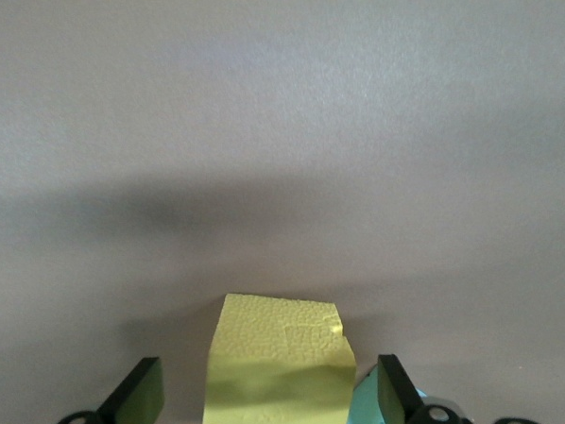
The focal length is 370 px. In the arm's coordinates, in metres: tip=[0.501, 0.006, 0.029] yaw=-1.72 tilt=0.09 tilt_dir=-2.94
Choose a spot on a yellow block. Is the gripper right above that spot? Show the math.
Yellow block: pixel (280, 372)
Where the gripper would land: (271, 360)
Gap right in the picture ≈ 0.004 m
Gap up in the picture ≈ 0.011 m (as if seen from straight overhead; perspective puts the point's pixel below the landing spot)
Picture right, in the arm's axes = (cos(yaw), sin(yaw)) = (cos(-1.72), sin(-1.72)) = (-0.149, -0.989)
Picture up, in the arm's axes = (-sin(yaw), cos(yaw)) = (0.989, -0.149)
Move = gap right × picture right + gap up × picture up = 0.004 × (-0.149, -0.989) + 0.011 × (0.989, -0.149) = (0.010, -0.006) m
New position = tip + move = (0.501, 0.006) + (0.010, -0.006) = (0.511, 0.000) m
Length of the move = √(0.010² + (-0.006)²) = 0.012 m
Lined up (within 0.02 m)? 0.012 < 0.02, so yes
